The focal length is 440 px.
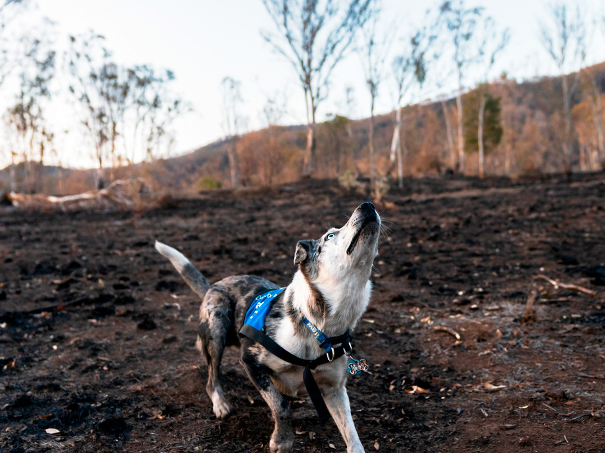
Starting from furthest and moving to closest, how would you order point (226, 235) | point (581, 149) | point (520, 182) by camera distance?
point (581, 149) > point (520, 182) > point (226, 235)

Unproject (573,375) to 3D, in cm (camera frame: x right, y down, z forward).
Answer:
(220, 122, 381)

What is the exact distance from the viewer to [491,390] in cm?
370

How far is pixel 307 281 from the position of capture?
2.83m

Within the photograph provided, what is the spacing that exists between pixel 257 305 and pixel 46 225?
13232 mm

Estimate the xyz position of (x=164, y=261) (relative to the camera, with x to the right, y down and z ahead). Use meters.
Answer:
(-2.70, 0.69, 8.40)

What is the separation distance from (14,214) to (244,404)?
57.5ft

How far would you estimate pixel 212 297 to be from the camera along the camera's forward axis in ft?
11.3

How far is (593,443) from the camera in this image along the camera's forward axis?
9.47 feet

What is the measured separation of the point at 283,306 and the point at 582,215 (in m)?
11.1

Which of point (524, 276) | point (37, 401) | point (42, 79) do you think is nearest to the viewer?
point (37, 401)

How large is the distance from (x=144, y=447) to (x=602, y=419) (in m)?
3.06

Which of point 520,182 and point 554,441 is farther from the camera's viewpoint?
point 520,182

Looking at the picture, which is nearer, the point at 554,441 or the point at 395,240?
the point at 554,441

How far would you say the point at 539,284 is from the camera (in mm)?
6492

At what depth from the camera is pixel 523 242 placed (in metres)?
9.23

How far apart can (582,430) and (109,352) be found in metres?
3.99

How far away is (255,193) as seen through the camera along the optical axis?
22.0m

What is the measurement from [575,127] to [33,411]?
7945 cm

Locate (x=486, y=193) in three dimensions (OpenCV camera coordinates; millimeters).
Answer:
(7646, -1406, 19266)

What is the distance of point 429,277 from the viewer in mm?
7241

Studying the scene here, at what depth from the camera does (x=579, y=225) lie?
1053 centimetres

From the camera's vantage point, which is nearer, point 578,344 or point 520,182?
point 578,344
